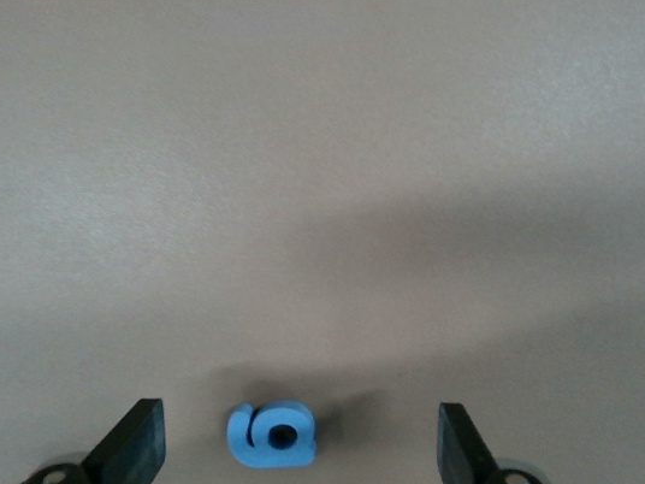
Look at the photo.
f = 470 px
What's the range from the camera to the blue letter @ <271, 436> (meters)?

0.180 m

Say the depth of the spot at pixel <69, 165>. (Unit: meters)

0.181 m

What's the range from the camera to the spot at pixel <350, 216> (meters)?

0.180 m

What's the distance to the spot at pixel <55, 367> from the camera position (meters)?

0.186 m

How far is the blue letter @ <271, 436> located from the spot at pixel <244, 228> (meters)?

0.081 m

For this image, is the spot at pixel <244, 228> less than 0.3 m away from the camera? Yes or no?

yes

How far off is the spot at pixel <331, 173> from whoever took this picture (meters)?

0.179 m

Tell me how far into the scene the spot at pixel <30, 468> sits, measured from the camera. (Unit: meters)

0.188 m

